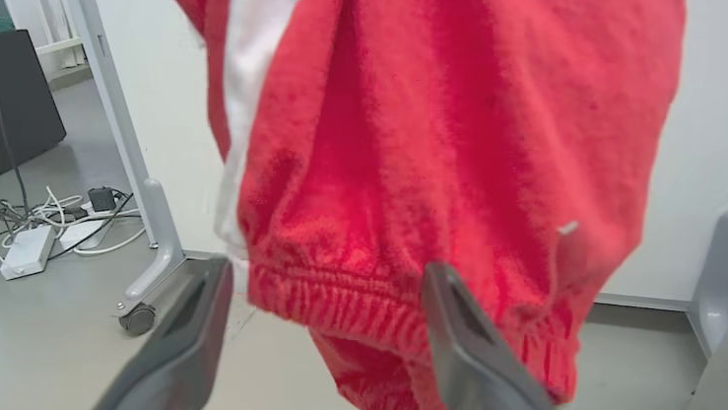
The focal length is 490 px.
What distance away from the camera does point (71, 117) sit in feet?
7.752

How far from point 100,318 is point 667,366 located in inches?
40.16

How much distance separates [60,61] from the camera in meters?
2.877

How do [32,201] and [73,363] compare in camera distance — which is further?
[32,201]

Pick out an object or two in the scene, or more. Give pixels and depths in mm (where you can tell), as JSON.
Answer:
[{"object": "elastic hem", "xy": [385, 313]}, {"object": "dark box", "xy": [1, 100], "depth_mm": 1754}, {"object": "power strip", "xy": [24, 247], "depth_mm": 1155}]

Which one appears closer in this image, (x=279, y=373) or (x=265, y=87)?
(x=265, y=87)

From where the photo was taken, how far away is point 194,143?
0.859m

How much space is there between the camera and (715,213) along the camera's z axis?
2.235 feet

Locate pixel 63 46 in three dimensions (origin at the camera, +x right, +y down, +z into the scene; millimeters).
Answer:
(-1805, -954, 2827)

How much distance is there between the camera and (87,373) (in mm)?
791

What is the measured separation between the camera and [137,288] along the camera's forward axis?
0.881m

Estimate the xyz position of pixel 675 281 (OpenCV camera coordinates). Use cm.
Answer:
(47.0, 11.6, 74.1)

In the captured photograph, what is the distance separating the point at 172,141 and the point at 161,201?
0.141 meters

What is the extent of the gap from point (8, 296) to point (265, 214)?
1.232 m

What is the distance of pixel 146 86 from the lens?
0.831 meters

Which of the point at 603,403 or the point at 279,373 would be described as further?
the point at 279,373

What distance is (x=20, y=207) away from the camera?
141.8 cm

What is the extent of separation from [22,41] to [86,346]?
1620 millimetres
